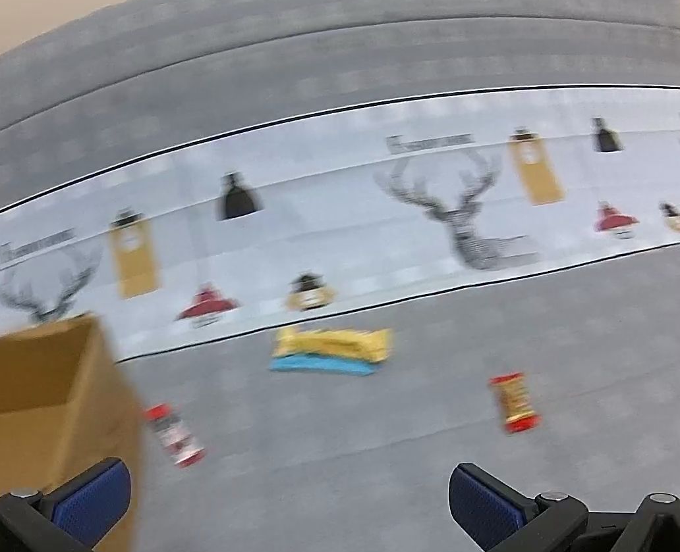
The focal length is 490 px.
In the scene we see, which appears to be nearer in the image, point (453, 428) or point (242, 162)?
point (453, 428)

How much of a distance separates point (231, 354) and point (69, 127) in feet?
1.41

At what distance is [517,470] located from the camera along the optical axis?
37.4 cm

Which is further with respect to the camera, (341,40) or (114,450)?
(341,40)

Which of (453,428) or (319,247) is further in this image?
(319,247)

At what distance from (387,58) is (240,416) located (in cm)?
54.5

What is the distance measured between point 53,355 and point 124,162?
1.099 feet

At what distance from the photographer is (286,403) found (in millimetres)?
480

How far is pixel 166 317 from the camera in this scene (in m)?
0.63

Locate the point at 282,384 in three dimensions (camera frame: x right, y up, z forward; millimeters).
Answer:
(-60, -113, 505)

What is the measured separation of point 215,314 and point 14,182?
39.3cm

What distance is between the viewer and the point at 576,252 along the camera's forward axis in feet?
2.11

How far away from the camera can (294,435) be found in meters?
0.44

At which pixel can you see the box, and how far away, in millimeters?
(19, 389), 452 millimeters

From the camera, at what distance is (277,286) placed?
649 millimetres

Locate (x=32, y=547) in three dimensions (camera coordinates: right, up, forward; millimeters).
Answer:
(-49, -42, 58)

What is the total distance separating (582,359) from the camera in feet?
1.56

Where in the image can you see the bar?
[332, 351]

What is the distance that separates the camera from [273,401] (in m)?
0.48
